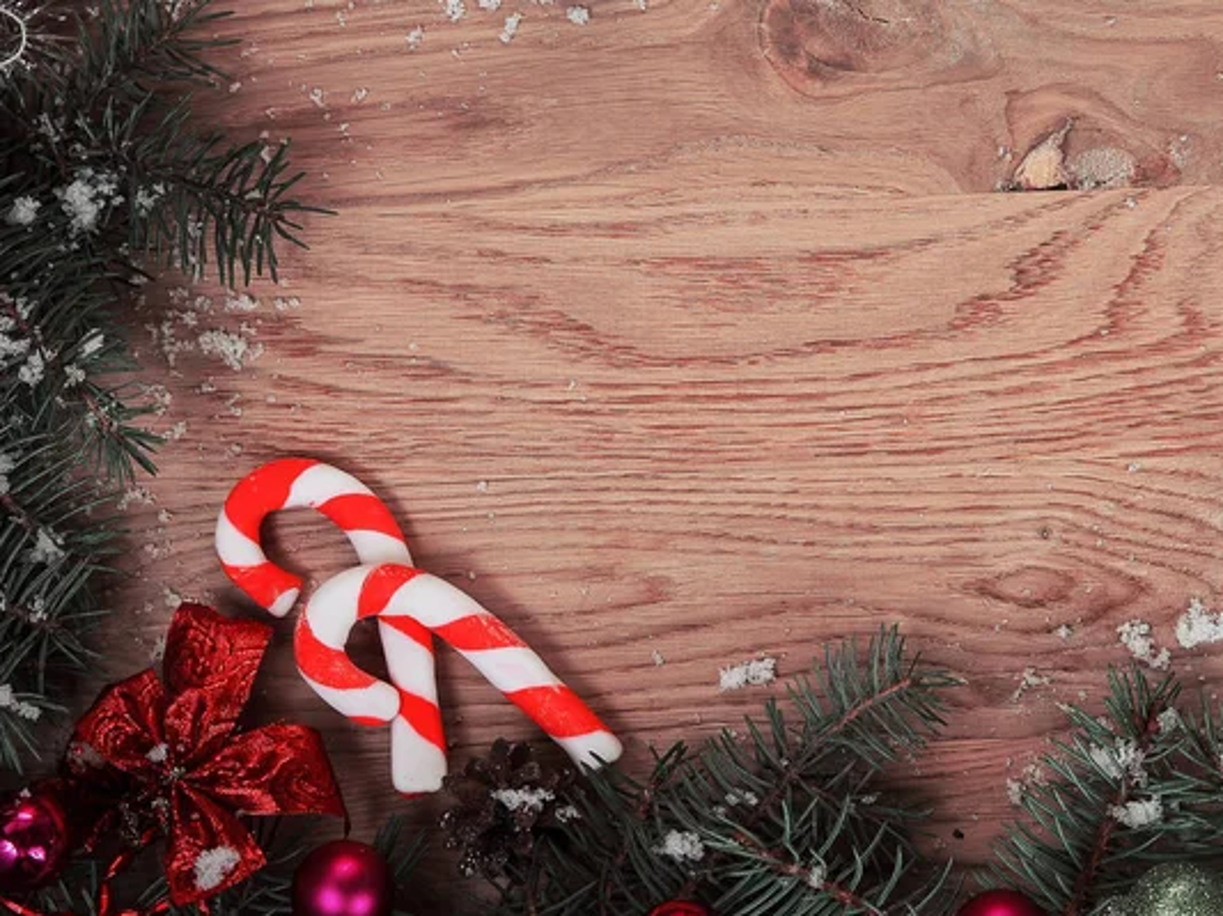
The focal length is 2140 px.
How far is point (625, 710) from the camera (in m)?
0.639
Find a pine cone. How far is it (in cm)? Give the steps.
Position in the image: (505, 809)
Endpoints: (460, 868), (540, 763)
Span in the image = √((540 - 460)² + (868 - 763)²) = 132 px
Physical span ≈ 3.8 cm
Distance from the camera = focal length × physical span / span in the image = 2140 × 3.8 / 132 = 61.6 cm
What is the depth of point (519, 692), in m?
0.623
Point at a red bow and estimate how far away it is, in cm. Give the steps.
Position in the image: (198, 756)
Endpoints: (177, 611), (219, 891)
Span in the image = √((219 - 177)² + (891 - 611)²) = 283 px
Physical span ≈ 8.1 cm
Distance from the camera = focal length × physical span / span in the image = 2140 × 8.1 / 283 = 61.3 cm
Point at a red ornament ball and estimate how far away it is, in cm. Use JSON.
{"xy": [21, 841], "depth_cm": 59.1}
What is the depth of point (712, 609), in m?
0.635
